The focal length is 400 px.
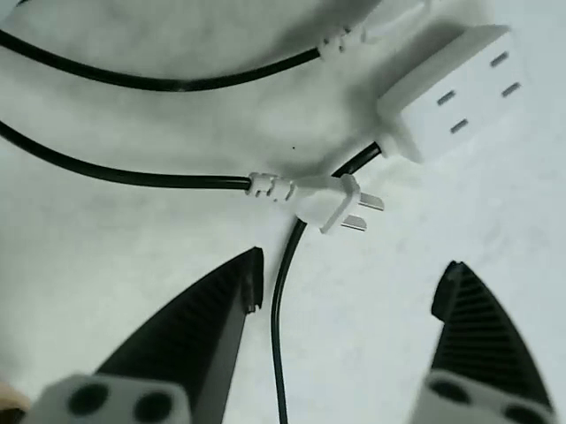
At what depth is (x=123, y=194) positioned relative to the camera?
0.149 meters

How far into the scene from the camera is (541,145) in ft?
0.589

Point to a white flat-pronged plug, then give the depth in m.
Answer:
(332, 201), 0.144 m

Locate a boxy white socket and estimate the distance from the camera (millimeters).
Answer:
(455, 93), 140 millimeters

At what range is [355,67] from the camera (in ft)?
0.495

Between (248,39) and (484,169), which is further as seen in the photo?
(484,169)

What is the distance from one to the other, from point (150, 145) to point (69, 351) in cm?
9.2

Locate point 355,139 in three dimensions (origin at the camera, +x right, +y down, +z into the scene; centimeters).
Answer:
(3.1, -2.7, 16.0)

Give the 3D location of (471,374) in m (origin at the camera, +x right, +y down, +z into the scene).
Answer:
(0.039, 0.034, 0.081)

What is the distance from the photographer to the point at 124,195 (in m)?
0.149

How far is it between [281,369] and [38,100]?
0.146m

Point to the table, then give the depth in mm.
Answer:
(89, 256), 153 mm

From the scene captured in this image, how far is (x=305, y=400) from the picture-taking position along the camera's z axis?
19.8cm

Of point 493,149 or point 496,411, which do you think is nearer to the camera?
point 496,411

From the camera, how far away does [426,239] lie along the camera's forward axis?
0.182 m

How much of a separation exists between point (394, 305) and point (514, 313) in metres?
0.070

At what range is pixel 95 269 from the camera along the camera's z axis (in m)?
0.155

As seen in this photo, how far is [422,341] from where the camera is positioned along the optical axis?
0.201 m

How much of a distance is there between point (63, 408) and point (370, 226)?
0.133m

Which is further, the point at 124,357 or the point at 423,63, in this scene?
the point at 423,63
